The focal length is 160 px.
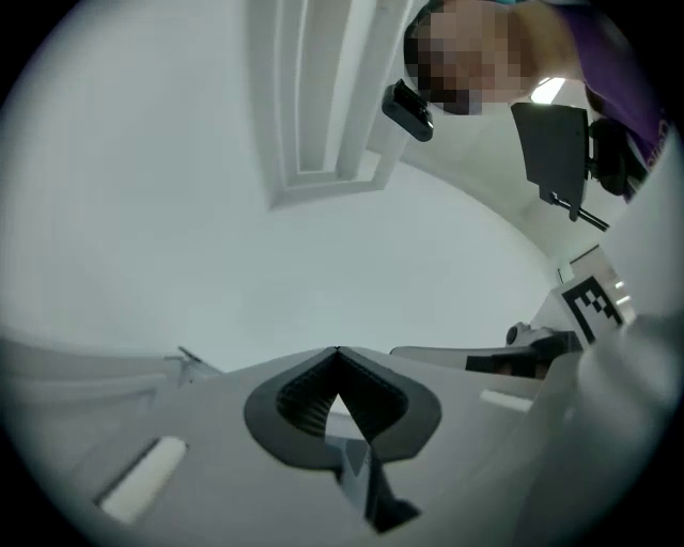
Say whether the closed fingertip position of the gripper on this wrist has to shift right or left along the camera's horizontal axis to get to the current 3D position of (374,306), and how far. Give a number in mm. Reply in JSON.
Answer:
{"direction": "right", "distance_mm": 107}

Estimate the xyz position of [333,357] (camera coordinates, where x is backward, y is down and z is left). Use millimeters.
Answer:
(-99, 57, 5)

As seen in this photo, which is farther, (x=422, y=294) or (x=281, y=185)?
(x=281, y=185)

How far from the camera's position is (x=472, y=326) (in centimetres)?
55.1

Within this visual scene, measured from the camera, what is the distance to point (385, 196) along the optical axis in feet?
2.89

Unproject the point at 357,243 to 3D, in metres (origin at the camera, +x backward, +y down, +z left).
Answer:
(-0.679, -0.120, -0.067)

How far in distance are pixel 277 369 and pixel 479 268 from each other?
102.1 centimetres

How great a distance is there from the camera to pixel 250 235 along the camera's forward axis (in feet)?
1.98

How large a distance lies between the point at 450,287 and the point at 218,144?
3.153 feet

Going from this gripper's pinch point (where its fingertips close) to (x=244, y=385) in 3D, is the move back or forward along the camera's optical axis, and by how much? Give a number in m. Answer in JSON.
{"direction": "back", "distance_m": 0.052}

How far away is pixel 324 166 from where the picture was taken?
2.925ft

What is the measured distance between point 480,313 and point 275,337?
2.755 ft

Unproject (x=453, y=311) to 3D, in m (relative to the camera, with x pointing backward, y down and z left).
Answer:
(-0.575, 0.166, -0.458)

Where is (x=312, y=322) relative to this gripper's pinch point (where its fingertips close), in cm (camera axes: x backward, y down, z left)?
(-38.6, 11.0, 10.1)

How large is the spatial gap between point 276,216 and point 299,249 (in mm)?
222

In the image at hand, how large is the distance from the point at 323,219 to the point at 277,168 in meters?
0.32

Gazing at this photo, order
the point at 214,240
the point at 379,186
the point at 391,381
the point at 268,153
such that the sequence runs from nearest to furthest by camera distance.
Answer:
1. the point at 391,381
2. the point at 214,240
3. the point at 268,153
4. the point at 379,186

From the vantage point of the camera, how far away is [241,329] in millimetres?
443

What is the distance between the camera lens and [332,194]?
811 millimetres

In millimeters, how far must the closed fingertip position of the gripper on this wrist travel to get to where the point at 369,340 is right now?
423

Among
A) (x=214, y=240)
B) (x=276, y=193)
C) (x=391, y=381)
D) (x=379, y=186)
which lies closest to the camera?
(x=391, y=381)

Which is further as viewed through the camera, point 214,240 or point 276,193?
point 276,193

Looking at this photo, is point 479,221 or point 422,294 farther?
point 479,221

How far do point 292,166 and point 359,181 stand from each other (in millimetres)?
406

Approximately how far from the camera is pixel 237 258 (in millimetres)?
551

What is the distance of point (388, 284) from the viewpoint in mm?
602

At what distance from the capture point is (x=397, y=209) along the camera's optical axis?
0.83m
